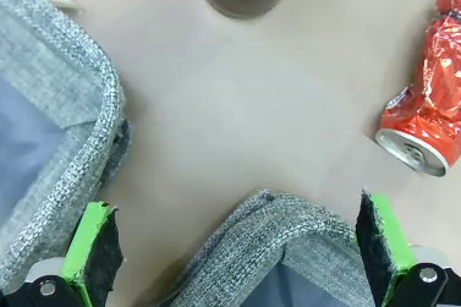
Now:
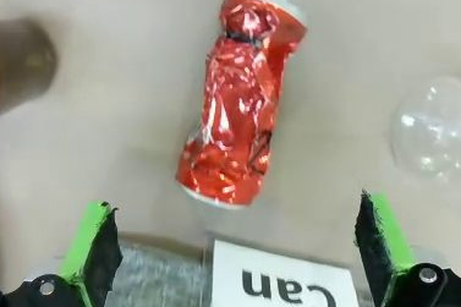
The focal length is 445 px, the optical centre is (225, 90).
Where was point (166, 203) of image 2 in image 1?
[341, 172]
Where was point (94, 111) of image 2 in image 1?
[300, 53]
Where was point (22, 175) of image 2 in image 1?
[194, 94]
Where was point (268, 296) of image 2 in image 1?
hidden
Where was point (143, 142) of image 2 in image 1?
[338, 100]
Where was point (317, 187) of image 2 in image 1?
out of view
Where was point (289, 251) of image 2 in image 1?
hidden
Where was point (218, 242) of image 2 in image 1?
hidden
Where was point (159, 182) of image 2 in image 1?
[341, 147]
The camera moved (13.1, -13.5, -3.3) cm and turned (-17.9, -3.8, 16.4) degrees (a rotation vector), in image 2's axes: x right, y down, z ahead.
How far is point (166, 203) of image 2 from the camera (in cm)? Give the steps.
Match in image 1: (341, 172)
Lens distortion: small
Without the rotation = (341, 172) rotated by (17.9, 3.8, -16.4) degrees = (372, -8)
Shift in y = -8 - 203 = -211 px
Pixels from centre = -8 - 90 = -98 px
Depth = (focal length * move down - pixels from centre * move ahead) / shift = (445 * (-13.5) - (-98) * (-3.3)) / (-211) = (-6007.5 - 323.4) / (-211) = -6330.9 / (-211) = 30.0 cm
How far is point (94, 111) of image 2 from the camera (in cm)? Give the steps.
Match in image 1: (300, 53)
Lens distortion: small
Without the rotation = (300, 53) rotated by (17.9, 3.8, -16.4) degrees = (302, -122)
Shift in y = -122 - 111 = -233 px
Pixels from centre = -122 - 90 = -212 px
Depth = (focal length * move down - pixels from centre * move ahead) / shift = (445 * (-13.5) - (-212) * (-3.3)) / (-233) = (-6007.5 - 699.6) / (-233) = -6707.1 / (-233) = 28.8 cm
